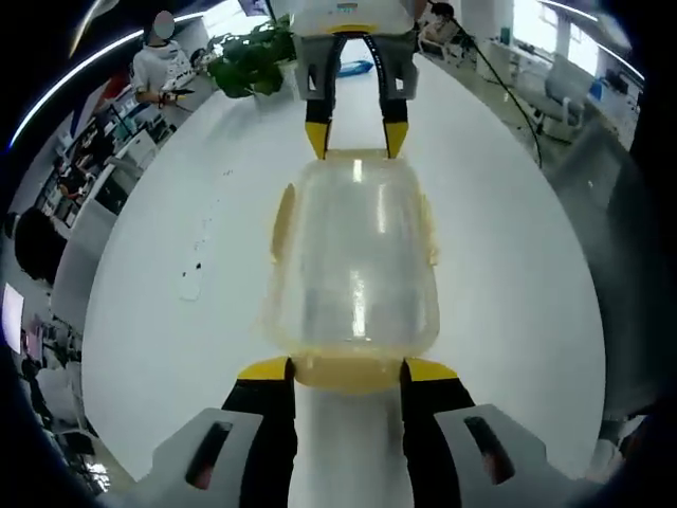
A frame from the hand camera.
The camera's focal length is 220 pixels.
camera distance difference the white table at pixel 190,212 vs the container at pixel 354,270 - 0.15 m
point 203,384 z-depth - 0.20 m
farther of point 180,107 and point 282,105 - point 180,107
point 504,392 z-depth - 0.15 m
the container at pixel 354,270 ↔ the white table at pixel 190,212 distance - 0.35 m
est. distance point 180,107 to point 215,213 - 1.10 m
